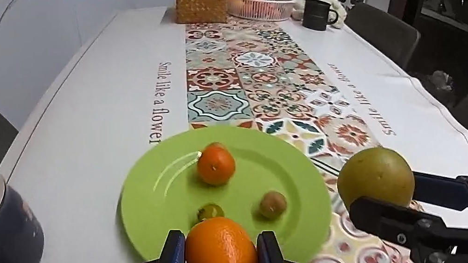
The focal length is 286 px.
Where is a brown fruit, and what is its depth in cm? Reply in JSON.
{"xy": [273, 204], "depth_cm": 27.2}
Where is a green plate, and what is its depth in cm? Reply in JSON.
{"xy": [154, 204], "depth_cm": 28.7}
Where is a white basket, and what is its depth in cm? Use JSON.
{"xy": [260, 3], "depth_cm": 79.3}
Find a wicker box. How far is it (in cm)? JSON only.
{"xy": [201, 3], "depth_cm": 74.5}
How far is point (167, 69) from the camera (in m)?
0.540
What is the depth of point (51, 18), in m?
1.198
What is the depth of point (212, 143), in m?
0.332
